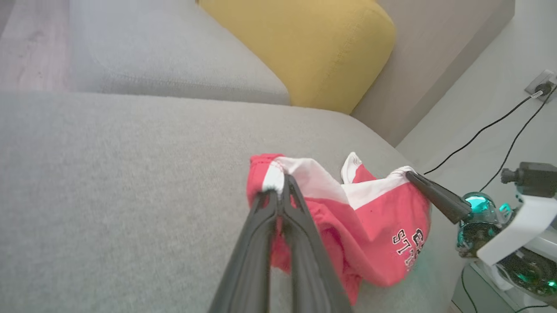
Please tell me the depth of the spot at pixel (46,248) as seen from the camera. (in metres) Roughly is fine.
0.14 m
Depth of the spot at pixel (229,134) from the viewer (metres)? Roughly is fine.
0.32 m
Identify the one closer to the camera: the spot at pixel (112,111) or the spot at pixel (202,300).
The spot at pixel (202,300)
